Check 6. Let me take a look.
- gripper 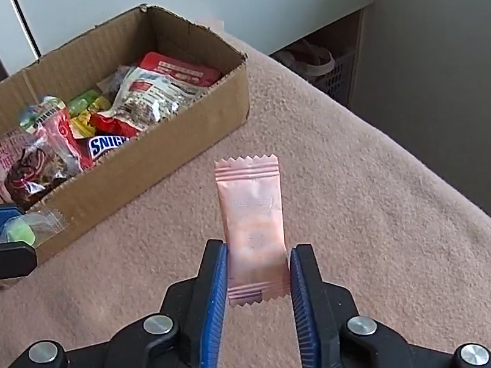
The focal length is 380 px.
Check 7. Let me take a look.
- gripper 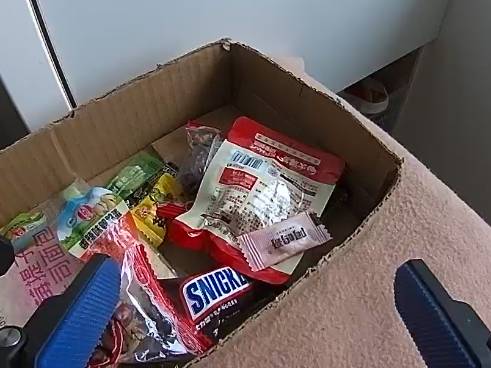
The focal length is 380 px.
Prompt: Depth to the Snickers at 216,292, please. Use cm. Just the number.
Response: 16.9

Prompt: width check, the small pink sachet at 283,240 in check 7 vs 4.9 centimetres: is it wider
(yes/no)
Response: No.

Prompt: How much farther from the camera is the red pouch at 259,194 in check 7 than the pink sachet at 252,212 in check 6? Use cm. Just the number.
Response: 8.5

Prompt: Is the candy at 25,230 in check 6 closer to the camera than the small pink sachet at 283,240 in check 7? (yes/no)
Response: Yes.

